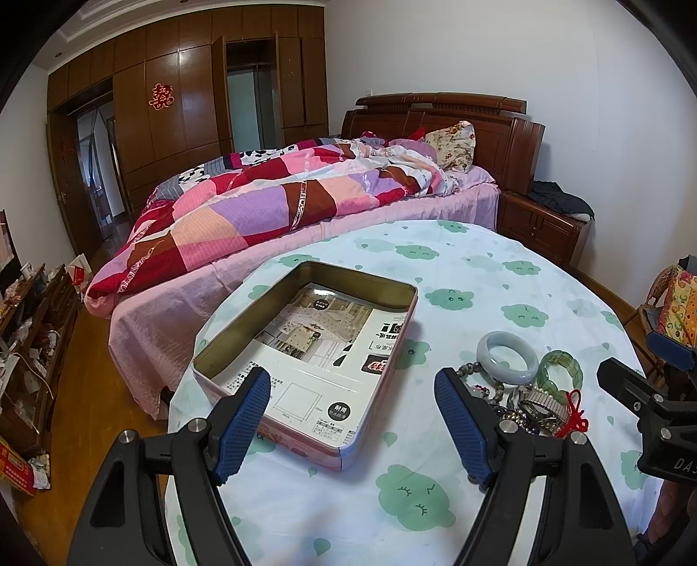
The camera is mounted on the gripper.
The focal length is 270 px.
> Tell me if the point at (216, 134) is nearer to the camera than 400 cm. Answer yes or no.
yes
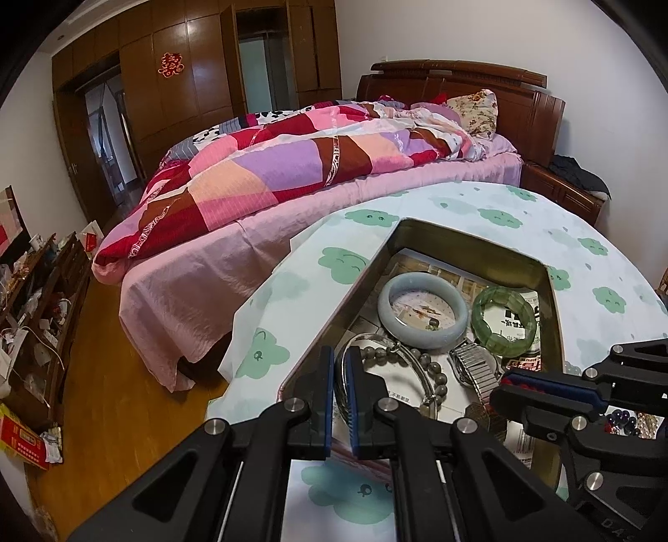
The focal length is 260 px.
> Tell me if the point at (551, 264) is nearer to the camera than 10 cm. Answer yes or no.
no
